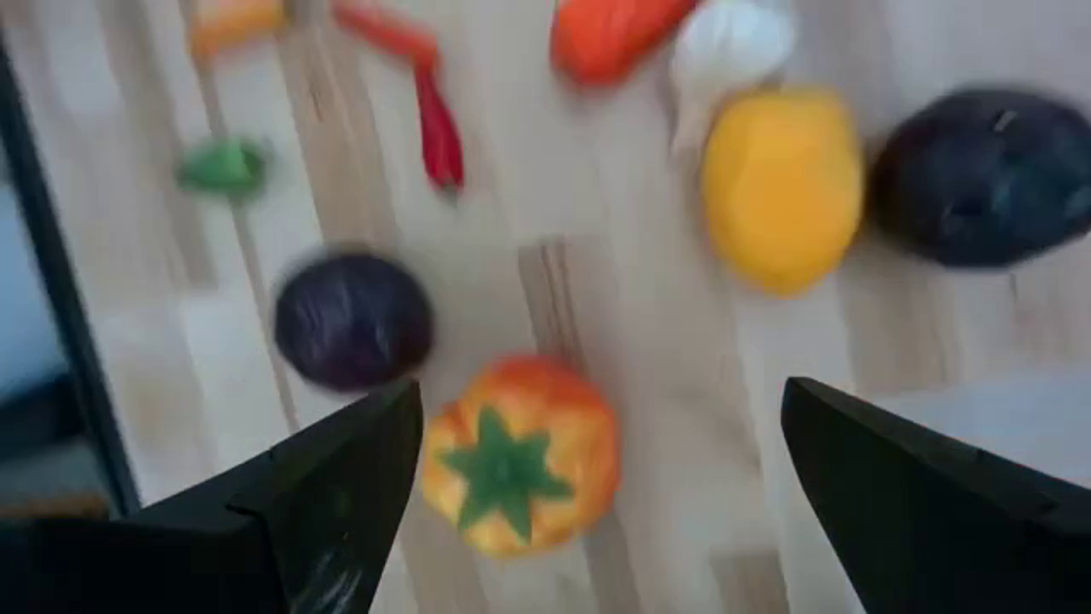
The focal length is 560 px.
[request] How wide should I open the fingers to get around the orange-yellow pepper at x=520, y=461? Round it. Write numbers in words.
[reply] seven centimetres
